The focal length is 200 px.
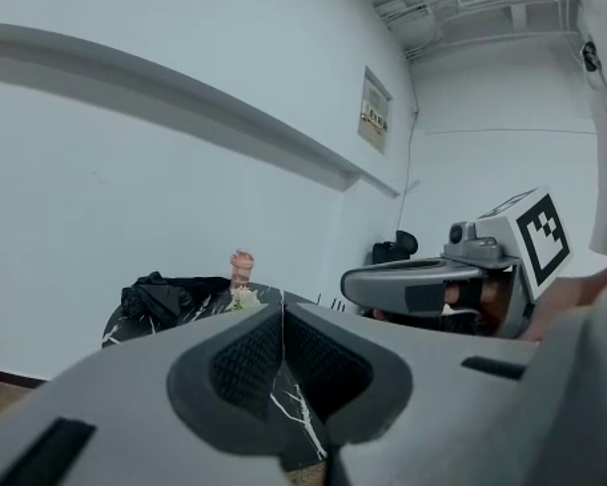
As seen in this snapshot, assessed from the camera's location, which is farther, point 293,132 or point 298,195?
point 298,195

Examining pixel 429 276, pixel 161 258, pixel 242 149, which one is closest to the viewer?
pixel 429 276

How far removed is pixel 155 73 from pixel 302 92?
0.616 m

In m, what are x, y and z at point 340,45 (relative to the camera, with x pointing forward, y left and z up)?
(0.822, -0.251, 1.108)

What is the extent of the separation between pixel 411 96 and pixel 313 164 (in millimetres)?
1453

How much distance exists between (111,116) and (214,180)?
0.466 meters

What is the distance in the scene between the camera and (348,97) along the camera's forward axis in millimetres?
956

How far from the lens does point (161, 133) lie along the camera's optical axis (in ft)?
1.799

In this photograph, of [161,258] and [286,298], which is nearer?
[161,258]

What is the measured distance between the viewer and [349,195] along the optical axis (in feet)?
4.315

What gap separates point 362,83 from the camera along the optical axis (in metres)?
1.017

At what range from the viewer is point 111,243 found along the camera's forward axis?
0.539 m

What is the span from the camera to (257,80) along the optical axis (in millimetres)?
597

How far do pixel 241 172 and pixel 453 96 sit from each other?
1.956 metres

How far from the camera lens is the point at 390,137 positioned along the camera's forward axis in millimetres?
1362

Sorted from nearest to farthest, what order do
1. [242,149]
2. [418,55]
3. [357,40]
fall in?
[242,149]
[357,40]
[418,55]

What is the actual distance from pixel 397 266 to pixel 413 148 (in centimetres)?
187.0

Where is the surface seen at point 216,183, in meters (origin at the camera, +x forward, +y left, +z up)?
(0.752, 0.359, 0.242)

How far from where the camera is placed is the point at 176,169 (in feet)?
2.062

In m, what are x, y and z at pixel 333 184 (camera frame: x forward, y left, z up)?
(1.247, -0.197, 0.370)

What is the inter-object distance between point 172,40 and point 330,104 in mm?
770

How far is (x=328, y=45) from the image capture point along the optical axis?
768 mm

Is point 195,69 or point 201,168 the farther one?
point 201,168
